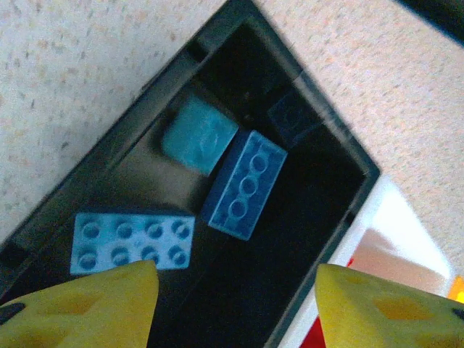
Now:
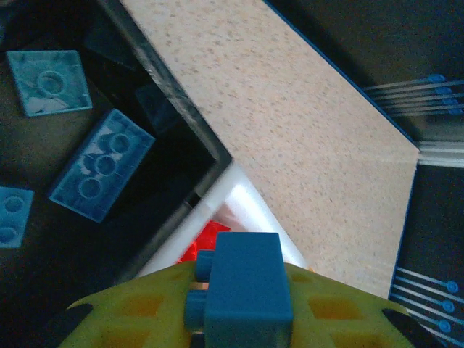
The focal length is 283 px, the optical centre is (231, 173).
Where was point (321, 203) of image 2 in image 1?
[443, 192]
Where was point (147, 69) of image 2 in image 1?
[303, 97]
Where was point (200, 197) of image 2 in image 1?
[354, 215]
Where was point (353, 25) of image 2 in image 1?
out of view
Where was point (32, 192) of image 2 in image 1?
[193, 218]
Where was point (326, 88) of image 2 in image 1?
[443, 62]
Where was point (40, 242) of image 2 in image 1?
[197, 259]
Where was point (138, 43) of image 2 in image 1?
[296, 74]
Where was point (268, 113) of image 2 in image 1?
[382, 104]
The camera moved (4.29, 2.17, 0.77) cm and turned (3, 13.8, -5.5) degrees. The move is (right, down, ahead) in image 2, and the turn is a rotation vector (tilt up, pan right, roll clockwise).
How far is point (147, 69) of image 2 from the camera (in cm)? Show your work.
In image 1: (303, 97)
Lens distortion: small
Without the rotation = (303, 97) rotated by (-3, -13.8, 5.5) degrees = (239, 119)
Parallax in x = 239 − 147 = 92 px
Pixels from centre = 239 − 231 = 8 px
Depth = (focal length × move right − pixels from centre × move ahead) ÷ parallax = (283 × 4.29 − 8 × 0.77) ÷ 92 = (1214.07 − 6.16) ÷ 92 = 1207.91 ÷ 92 = 13.1 cm
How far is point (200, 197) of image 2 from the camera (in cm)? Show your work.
In image 1: (354, 215)
Lens distortion: small
Without the rotation = (354, 215) rotated by (-3, -13.8, 5.5) degrees = (275, 235)
Parallax in x = 275 − 200 = 75 px
Pixels from centre = 275 − 231 = 44 px
Depth = (focal length × move right − pixels from centre × move ahead) ÷ parallax = (283 × 4.29 − 44 × 0.77) ÷ 75 = (1214.07 − 33.88) ÷ 75 = 1180.19 ÷ 75 = 15.7 cm
